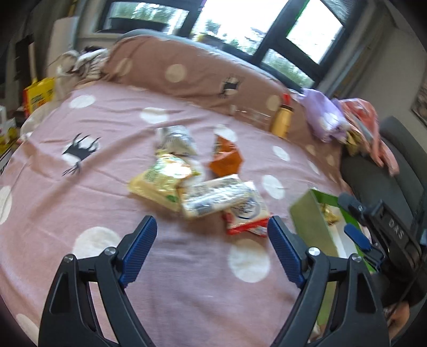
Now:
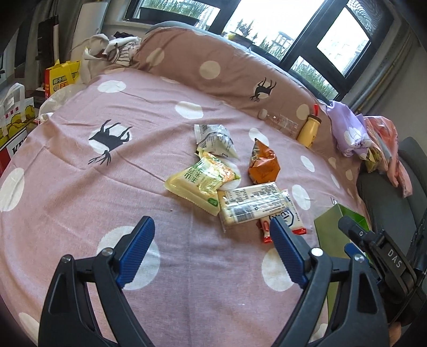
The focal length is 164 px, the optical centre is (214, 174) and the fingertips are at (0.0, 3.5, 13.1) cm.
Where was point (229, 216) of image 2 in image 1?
[189, 211]
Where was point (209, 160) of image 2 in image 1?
[166, 160]
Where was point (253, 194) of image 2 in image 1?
[213, 187]
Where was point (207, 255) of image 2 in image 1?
[170, 249]
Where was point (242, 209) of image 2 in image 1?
[201, 203]
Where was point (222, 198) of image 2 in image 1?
[182, 195]
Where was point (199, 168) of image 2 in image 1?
[155, 169]
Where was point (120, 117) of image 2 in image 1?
[89, 129]
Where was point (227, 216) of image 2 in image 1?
[187, 211]
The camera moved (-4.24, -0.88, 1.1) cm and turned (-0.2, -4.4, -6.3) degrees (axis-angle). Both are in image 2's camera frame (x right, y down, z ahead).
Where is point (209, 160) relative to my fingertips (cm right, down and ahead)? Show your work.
In image 1: (166, 160)
Lens distortion: small
With the camera's turn undone = (166, 160) rotated by (0.2, 4.4, 6.3) degrees = (181, 155)
Shift in x = 181 - 209 = -28 px
Pixels from centre = 181 - 214 = -33 px
Depth = (focal length · move right - pixels from centre · move ahead) / shift = (164 · (-4.24) - (-33) · 1.1) / (-28) = (-695.36 - (-36.3)) / (-28) = -659.06 / (-28) = 23.5 cm
Right of the camera = (x - centre x) · depth / focal length = (209 - 214) · 23.5 / 164 = -0.7 cm
Down from the camera = (y - centre y) · depth / focal length = (160 - 174) · 23.5 / 164 = -2.0 cm
Offset = (right, down, depth) - fingertips = (-0.7, -2.0, 23.5) - (0.0, 3.5, 13.1) = (-0.7, -5.5, 10.4) cm
Between the fingers? no
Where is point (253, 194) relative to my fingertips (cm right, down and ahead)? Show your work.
In image 1: (213, 187)
Lens distortion: small
With the camera's turn undone = (213, 187) rotated by (0.2, 4.4, 6.3) degrees = (224, 187)
Shift in x = 224 - 253 = -29 px
Pixels from centre = 224 - 214 = 10 px
Depth = (focal length · move right - pixels from centre · move ahead) / shift = (164 · (-4.24) - 10 · 1.1) / (-29) = (-695.36 - 11) / (-29) = -706.36 / (-29) = 24.4 cm
Right of the camera ≈ 6.0 cm
Down from the camera ≈ 3.1 cm
Offset = (right, down, depth) - fingertips = (6.0, 3.1, 24.4) - (0.0, 3.5, 13.1) = (6.0, -0.4, 11.3) cm
Between the fingers? no
